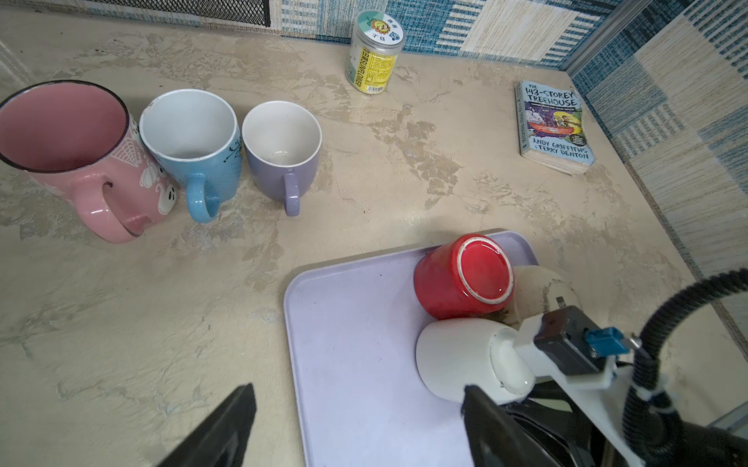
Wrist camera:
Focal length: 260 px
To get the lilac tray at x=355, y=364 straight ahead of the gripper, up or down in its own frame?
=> Down
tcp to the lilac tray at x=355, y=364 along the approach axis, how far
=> Around 13.8 centimetres
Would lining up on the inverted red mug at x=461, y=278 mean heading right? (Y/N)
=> Y
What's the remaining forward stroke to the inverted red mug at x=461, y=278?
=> Around 15.8 centimetres
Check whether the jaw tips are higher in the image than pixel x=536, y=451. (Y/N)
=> Y
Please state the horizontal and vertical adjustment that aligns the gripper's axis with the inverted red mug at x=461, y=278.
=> Right by 10.9 centimetres, down by 8.1 centimetres
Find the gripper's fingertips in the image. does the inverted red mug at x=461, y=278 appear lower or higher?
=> Higher
